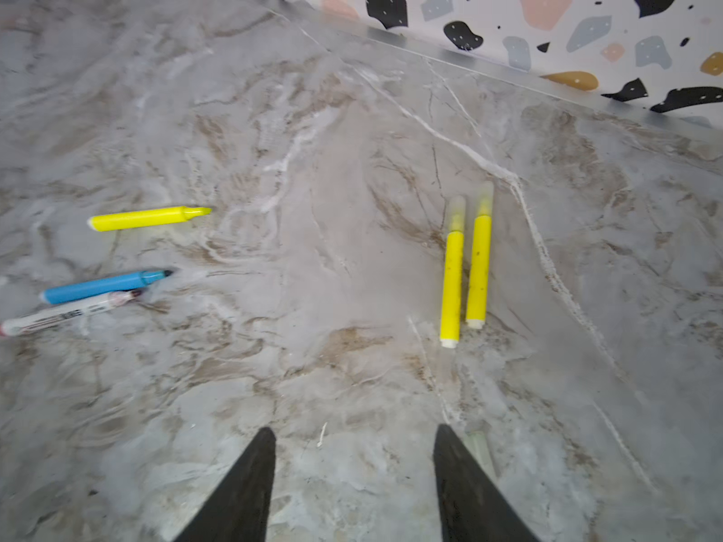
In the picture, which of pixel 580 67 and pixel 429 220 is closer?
pixel 429 220

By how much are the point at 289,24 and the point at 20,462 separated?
20.12 inches

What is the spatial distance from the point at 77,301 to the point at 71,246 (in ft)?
0.23

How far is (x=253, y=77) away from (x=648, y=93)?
451 millimetres

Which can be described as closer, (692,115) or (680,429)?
(680,429)

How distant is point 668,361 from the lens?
0.26 meters

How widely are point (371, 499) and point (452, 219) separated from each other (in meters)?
0.23

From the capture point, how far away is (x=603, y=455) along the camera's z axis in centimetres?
23.9

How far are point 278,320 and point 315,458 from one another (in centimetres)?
11.1

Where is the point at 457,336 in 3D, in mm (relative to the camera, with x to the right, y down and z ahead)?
(80, 51, 257)

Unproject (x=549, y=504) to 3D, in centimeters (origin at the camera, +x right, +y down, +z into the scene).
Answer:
(14.0, 16.3, 23.1)

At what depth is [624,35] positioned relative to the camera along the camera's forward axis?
31.0cm

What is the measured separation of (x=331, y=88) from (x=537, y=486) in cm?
41.1

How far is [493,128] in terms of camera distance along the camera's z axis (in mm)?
331

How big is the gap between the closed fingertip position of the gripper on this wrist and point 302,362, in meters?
0.18

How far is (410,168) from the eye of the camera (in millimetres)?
320

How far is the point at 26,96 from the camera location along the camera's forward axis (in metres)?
0.37

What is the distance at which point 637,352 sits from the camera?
260 mm

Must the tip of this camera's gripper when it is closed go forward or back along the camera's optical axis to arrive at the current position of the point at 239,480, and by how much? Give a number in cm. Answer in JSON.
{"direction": "back", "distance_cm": 2.4}

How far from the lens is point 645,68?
0.32 meters

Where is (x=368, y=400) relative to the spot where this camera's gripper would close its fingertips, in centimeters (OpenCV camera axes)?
(0.9, 5.2, 16.2)

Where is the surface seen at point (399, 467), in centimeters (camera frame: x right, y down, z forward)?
(3.0, 14.5, 24.2)

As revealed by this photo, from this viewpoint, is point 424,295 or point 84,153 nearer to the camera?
point 424,295

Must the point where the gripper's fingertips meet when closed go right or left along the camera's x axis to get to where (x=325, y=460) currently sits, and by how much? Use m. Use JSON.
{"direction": "left", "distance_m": 0.026}

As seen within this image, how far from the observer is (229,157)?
1.092 ft
